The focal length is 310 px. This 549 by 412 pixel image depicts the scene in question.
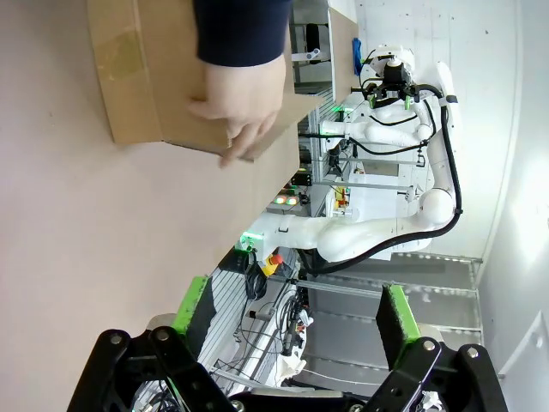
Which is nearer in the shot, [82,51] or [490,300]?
[82,51]

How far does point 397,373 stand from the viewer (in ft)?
0.256

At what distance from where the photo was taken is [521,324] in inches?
82.80

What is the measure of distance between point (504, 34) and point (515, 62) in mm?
309

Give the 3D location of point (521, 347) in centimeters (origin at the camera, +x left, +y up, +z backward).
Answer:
(-226.9, -125.6, -200.0)

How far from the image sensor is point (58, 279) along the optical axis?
33.9 centimetres

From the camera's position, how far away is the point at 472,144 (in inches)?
112.25

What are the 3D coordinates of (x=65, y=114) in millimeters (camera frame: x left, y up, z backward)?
(272, 125, -327)

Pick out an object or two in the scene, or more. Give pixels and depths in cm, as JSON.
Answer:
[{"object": "box", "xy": [146, 76], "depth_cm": 32.9}]

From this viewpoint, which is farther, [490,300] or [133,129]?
[490,300]

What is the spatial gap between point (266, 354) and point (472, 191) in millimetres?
3116

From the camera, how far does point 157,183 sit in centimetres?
50.9

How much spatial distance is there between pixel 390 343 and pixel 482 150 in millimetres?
3578

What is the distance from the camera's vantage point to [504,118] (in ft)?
8.400

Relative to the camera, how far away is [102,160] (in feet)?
1.302

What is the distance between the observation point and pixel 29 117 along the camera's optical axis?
278mm

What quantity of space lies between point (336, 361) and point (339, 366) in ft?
0.200

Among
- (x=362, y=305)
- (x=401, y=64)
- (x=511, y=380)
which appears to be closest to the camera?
(x=401, y=64)
